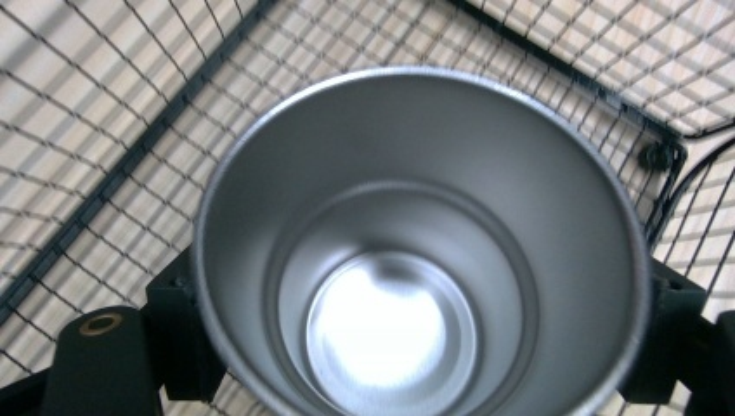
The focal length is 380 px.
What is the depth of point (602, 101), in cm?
17.7
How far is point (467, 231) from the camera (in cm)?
9.9
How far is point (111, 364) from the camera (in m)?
0.05
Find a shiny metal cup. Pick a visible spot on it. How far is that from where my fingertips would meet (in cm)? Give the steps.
Where the fingertips would meet: at (401, 229), depth: about 11.2 cm
Shiny metal cup: at (422, 257), depth: about 10.7 cm
Forward = object depth - fingertip depth = 10.7 - 11.2 = -0.5 cm
Right of the fingertips: about 0.5 cm
Down from the fingertips: about 0.8 cm
Straight-line distance = sqrt(forward^2 + right^2 + down^2) = sqrt((-0.5)^2 + 0.5^2 + 0.8^2) = 1.1 cm
